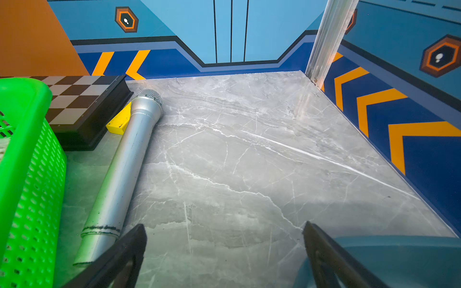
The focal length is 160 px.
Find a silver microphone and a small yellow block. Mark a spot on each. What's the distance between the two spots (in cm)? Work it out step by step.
Silver microphone: pixel (103, 226), depth ≈ 14.9 cm
Small yellow block: pixel (116, 126), depth ≈ 25.9 cm
Difference in the image plane ≈ 11.4 cm
Depth difference = 25.9 - 14.9 = 11.0 cm
Total distance = √(difference in the image plane² + depth difference²) = √(11.4² + 11.0²) = 15.8 cm
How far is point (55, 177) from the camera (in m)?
0.180
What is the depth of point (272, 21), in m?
0.374
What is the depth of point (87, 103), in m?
0.260
